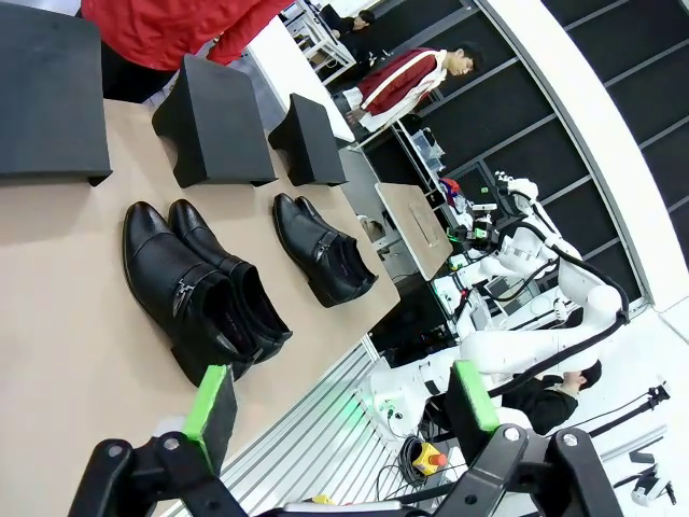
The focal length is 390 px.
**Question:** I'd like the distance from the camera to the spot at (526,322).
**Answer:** approximately 10.5 ft

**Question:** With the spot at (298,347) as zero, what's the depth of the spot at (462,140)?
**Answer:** approximately 12.2 ft

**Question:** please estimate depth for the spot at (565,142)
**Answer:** approximately 12.6 ft

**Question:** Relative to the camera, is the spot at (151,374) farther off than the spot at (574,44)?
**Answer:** no

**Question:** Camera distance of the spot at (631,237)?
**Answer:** approximately 11.8 ft

